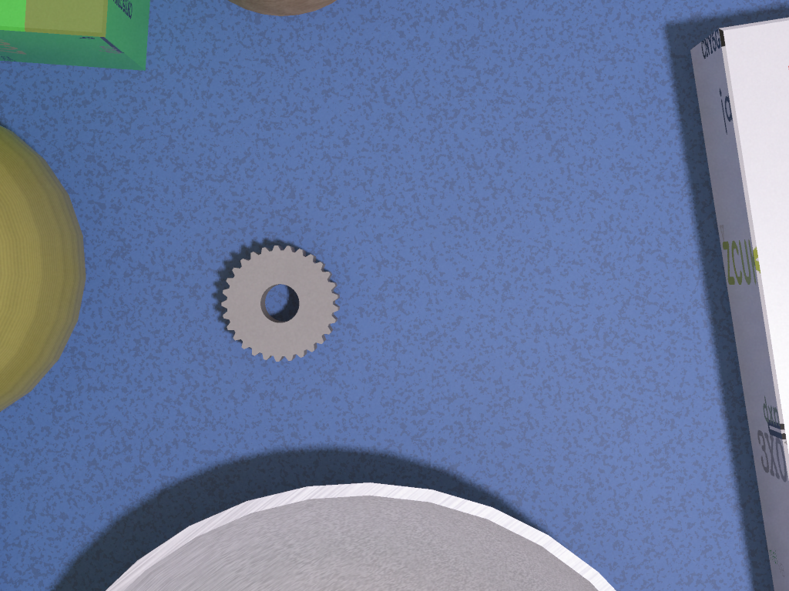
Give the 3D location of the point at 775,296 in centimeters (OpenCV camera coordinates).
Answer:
(9.1, 0.0, 37.0)

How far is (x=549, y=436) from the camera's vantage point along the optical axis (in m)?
0.407

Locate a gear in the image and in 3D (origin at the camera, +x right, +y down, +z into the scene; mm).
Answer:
(255,312), at (-35, 4, 393)

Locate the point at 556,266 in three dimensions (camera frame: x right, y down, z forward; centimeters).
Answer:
(4.2, -0.8, 40.7)

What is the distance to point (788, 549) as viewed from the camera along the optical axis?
38.3 cm

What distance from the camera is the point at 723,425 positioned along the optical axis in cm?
40.7

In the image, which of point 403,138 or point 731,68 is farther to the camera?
point 403,138

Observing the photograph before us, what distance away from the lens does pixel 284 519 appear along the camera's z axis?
0.377 m

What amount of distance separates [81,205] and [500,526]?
0.453 ft

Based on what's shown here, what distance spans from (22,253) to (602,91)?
0.512ft

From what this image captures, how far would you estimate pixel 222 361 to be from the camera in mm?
407

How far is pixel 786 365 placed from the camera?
370 millimetres

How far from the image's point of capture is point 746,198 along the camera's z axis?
1.215 feet

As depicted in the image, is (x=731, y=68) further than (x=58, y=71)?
No

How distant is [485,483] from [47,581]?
0.118m

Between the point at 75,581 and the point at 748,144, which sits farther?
the point at 75,581

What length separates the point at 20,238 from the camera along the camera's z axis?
346 mm

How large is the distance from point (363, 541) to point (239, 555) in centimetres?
3.1
